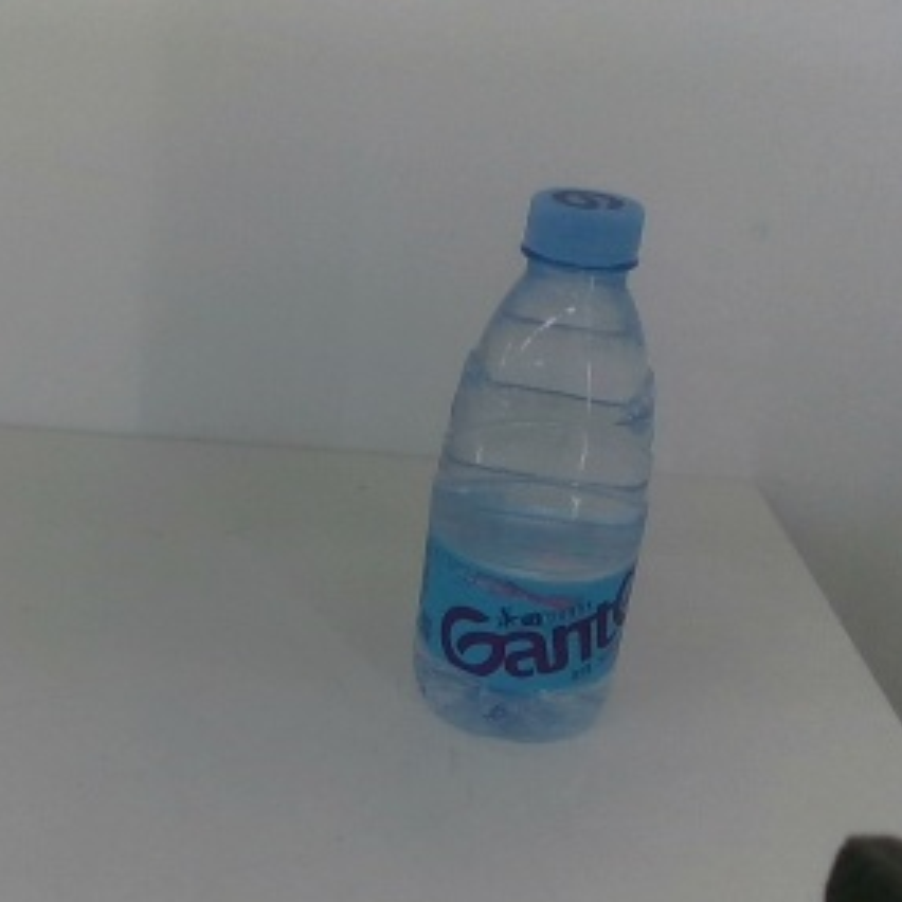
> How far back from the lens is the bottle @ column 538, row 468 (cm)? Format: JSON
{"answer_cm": 40.7}
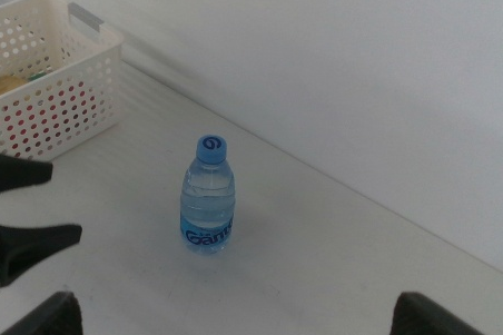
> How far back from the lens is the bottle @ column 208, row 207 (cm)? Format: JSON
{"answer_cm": 56.0}
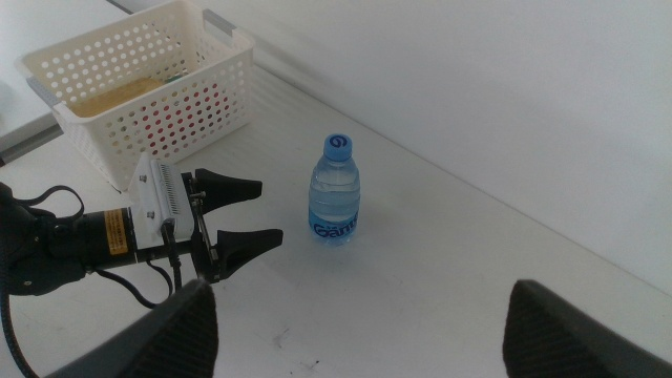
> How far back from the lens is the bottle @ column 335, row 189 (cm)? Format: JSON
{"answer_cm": 55.0}
